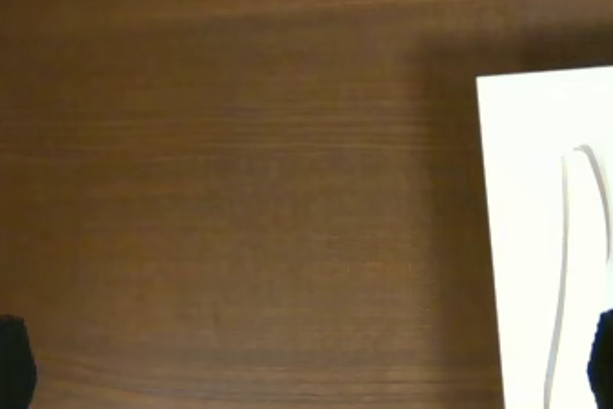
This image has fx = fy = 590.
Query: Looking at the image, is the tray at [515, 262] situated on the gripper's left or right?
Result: right
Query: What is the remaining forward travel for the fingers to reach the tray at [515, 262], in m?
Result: 0.19 meters
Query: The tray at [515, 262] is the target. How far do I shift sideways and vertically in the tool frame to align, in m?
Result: right 0.11 meters, down 0.14 meters
